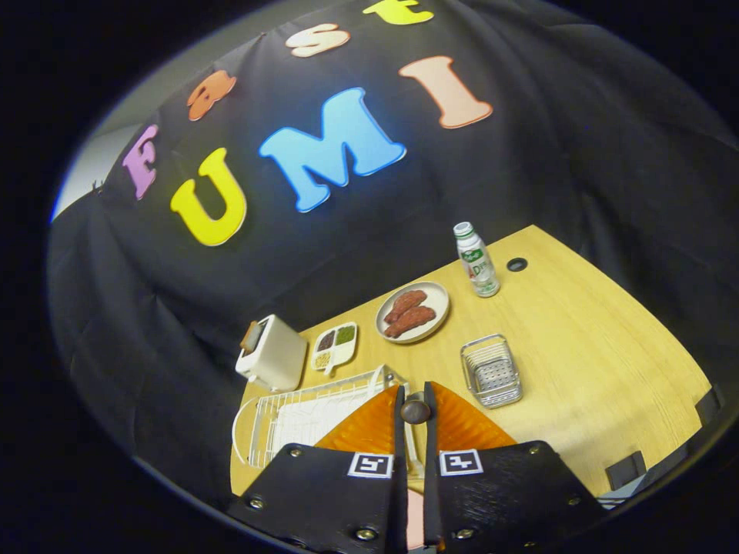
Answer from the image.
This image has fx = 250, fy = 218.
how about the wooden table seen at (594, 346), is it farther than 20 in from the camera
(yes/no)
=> no
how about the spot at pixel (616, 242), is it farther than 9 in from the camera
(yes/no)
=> yes
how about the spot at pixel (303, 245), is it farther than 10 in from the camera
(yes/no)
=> yes
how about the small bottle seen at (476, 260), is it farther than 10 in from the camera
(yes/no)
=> yes
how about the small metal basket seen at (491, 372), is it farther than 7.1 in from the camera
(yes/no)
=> yes
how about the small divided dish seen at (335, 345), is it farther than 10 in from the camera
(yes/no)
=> yes
